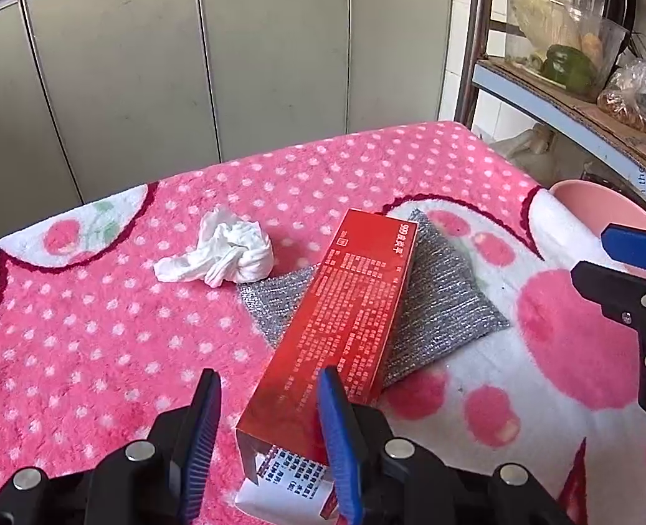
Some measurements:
- is the spot at pixel column 119, row 484 more distant from the lens than the spot at pixel column 75, row 313
- no
- please estimate depth for the spot at pixel column 536, row 446
- It's roughly 15.0 cm from the lens.
- Tell me the distance from the camera to the spot at pixel column 534, row 515.
- It's about 5.6 cm away.
- Report the depth value at the spot at pixel column 335, row 67.
- 97.9 cm from the camera.
- Distance of the spot at pixel column 68, row 441 relative to the spot at pixel column 75, row 313?
- It comes to 8.0 cm.
- In this picture, how far from the camera is the spot at pixel column 68, row 441?
- It's about 13.4 cm away.
- what is distance between the spot at pixel column 536, row 446 and the spot at pixel column 119, row 484
- About 17.7 cm, straight-line.
